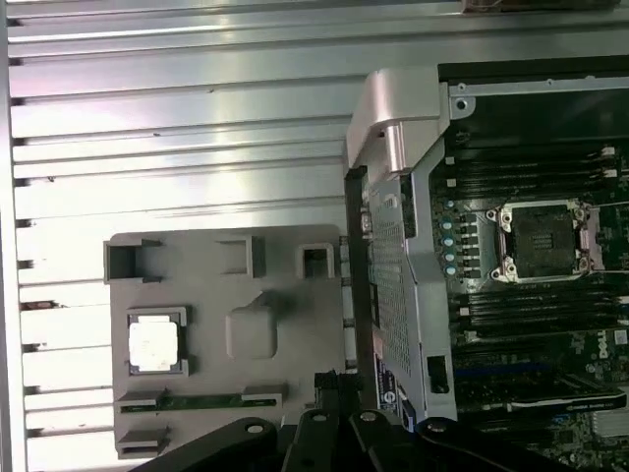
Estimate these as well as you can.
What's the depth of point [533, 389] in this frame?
30.5 centimeters

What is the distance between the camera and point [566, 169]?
36.2 centimeters

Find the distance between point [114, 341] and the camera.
35.9 centimeters

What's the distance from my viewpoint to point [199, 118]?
37.7 centimeters

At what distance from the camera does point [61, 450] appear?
36.3 centimeters

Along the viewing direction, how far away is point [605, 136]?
35.1 centimeters

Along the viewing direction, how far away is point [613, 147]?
36.5 centimeters

